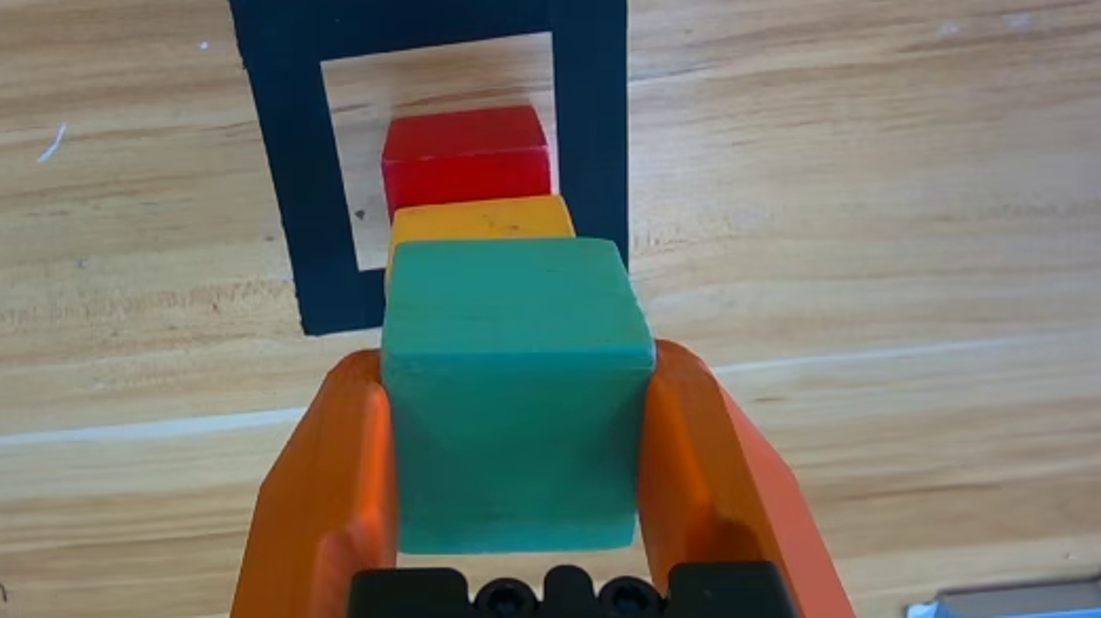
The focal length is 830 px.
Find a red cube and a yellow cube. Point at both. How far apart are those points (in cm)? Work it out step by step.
Red cube: at (488, 152), depth: about 19.4 cm
Yellow cube: at (530, 216), depth: about 18.8 cm
Offset in the image plane: about 1.8 cm
Depth offset = 19.4 - 18.8 = 0.6 cm
Total distance = sqrt(offset in the image plane^2 + depth offset^2) = sqrt(1.8^2 + 0.6^2) = 1.9 cm
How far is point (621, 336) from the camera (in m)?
0.12
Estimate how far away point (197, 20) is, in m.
0.22
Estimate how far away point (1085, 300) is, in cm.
26.0
